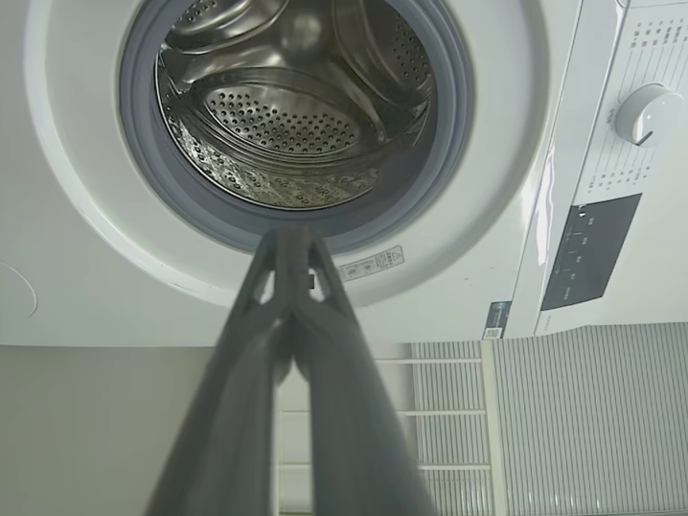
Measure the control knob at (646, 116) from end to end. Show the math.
Real size ≈ 5.6 cm
Endpoints: (631, 142), (665, 87)
Apparent size = √((665 − 631)² + (142 − 87)²) = 65 px
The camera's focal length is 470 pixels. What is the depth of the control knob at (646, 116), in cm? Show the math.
Depth = focal length × real size ÷ apparent size = 470 × 5.6 ÷ 65 = 40.5 cm
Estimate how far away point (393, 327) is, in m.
0.596
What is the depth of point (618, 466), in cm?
145.3
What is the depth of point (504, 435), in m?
1.617
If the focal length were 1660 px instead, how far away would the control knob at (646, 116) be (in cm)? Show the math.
Depth = focal length × real size ÷ apparent size = 1660 × 5.6 ÷ 65 = 143.0 cm
